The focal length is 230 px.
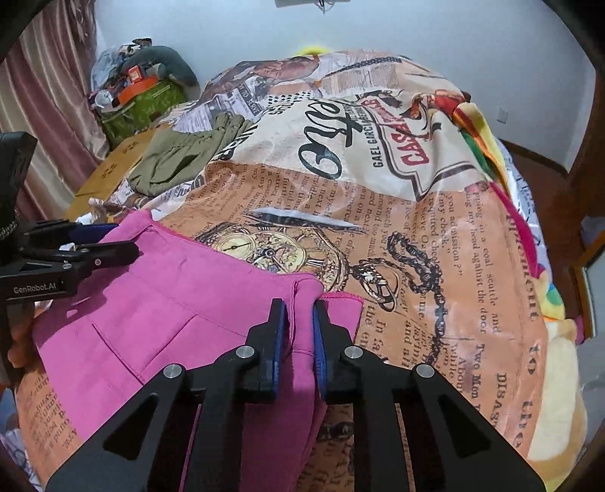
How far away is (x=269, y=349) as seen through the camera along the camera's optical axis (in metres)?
0.080

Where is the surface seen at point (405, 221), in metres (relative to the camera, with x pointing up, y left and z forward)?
(0.032, -0.119, 0.234)

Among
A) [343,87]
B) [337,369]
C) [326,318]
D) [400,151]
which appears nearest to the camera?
[337,369]

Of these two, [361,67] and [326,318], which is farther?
[361,67]

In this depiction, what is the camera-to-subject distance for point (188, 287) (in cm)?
13.5

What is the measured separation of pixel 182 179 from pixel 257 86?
406 mm

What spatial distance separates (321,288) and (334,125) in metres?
0.248

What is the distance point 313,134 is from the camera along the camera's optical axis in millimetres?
277

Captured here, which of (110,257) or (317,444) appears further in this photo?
(110,257)

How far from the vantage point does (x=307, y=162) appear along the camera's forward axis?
26.5 cm

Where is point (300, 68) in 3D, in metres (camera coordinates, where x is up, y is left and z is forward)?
(0.525, -0.012, 0.519)

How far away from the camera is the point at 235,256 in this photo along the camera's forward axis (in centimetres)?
18.0

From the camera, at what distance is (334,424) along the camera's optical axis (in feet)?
0.310

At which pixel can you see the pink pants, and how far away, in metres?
[182, 303], 0.127 metres

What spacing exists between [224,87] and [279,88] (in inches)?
7.30

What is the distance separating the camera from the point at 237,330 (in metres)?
0.115

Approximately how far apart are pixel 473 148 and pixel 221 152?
388mm

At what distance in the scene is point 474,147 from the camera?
0.265 metres
